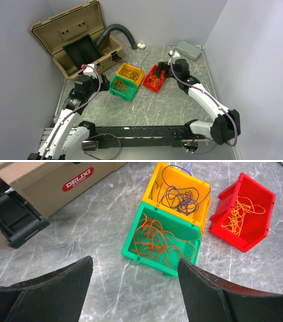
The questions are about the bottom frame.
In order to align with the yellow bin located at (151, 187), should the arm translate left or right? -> right
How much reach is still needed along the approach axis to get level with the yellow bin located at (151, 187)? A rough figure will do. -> 21 centimeters
